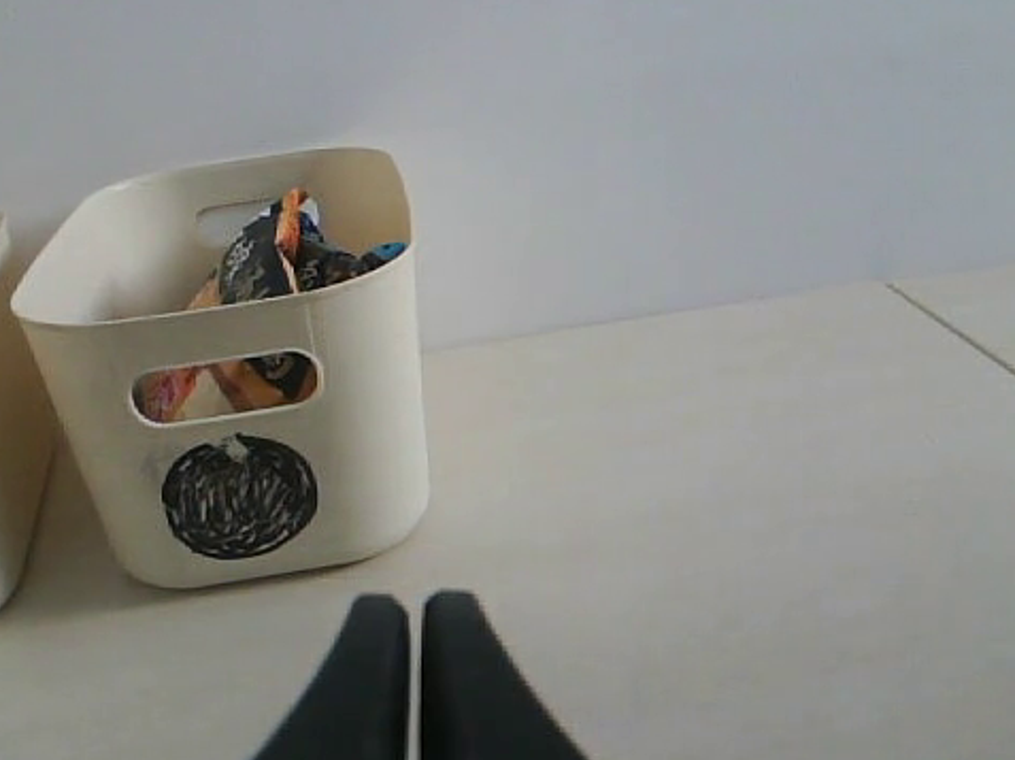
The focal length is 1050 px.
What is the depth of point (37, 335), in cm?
43.3
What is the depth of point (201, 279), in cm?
65.3
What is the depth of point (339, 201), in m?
0.63
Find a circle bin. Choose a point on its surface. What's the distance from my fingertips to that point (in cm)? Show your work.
Where the fingertips would meet: at (419, 664), depth ≈ 12.0 cm
Circle bin: at (315, 482), depth ≈ 46.2 cm
Ahead = object depth - fingertip depth = 46.2 - 12.0 = 34.2 cm
Right of the fingertips ≈ -4.7 cm
Down from the fingertips ≈ 1.1 cm
Distance = √(ahead² + right² + down²) = √(34.2² + (-4.7)² + 1.1²) = 34.5 cm
